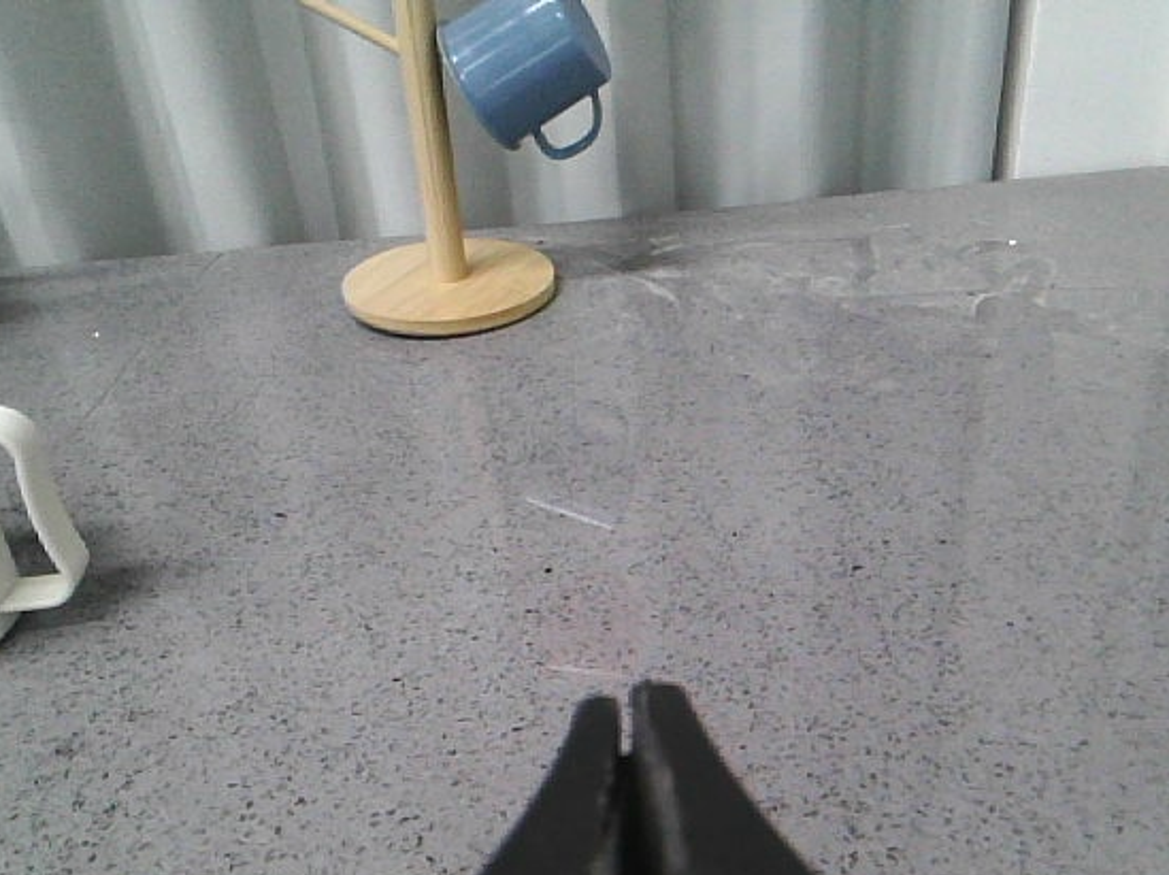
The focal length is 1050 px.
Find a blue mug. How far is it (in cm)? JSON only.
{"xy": [527, 58], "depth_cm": 52.4}
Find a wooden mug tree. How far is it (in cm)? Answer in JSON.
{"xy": [450, 286], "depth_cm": 61.3}
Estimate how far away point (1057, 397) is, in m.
0.479
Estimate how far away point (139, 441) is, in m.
0.500
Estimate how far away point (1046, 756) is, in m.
0.301
